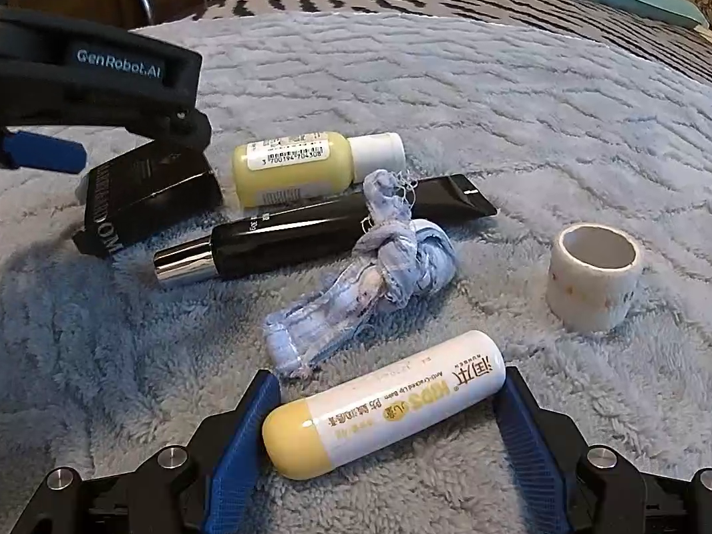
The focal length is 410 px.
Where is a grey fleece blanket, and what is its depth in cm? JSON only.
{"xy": [585, 117], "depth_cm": 25.7}
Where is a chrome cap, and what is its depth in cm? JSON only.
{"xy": [186, 262], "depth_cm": 15.3}
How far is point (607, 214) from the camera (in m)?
0.18
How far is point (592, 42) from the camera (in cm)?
43.0
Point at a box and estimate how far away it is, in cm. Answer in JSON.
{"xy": [144, 201], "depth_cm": 16.4}
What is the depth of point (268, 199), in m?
0.18
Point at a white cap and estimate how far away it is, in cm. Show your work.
Pixel: (377, 156)
Edge pixels: (353, 160), (404, 153)
Size in the image = sqrt((404 - 353)^2 + (160 - 153)^2) = 51 px
Actual size: about 2.4 cm
Distance = focal length * actual size / size in the image = 410 * 2.4 / 51 = 19.3 cm
